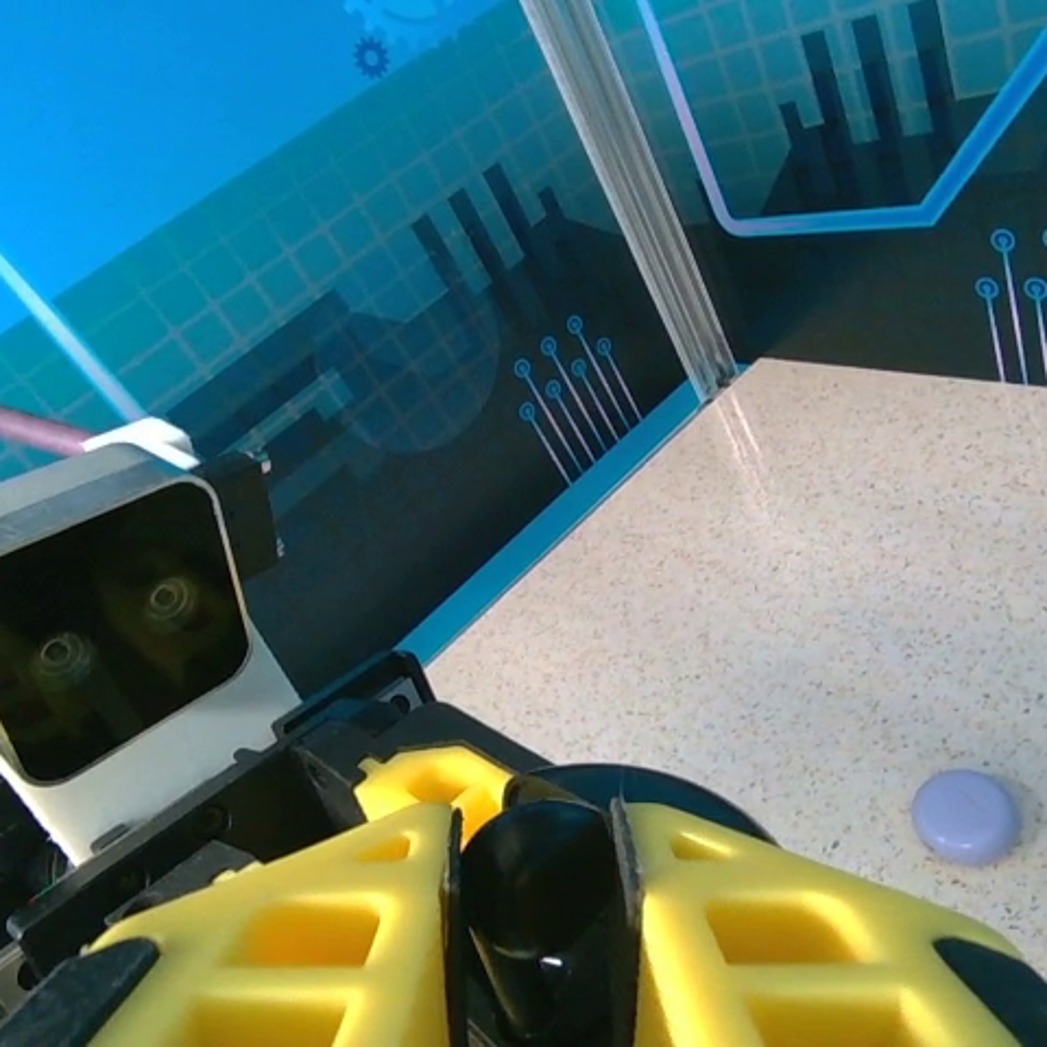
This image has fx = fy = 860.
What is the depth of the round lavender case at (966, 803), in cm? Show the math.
Physical size ≈ 4.6 cm
Opposite edges: (966, 771), (966, 862)
Apparent size = 862 - 771 = 91 px
Distance = focal length * physical size / apparent size = 860 * 4.6 / 91 = 43.5 cm
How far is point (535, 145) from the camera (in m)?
0.790
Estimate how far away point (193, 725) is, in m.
0.162
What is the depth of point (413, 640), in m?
0.819
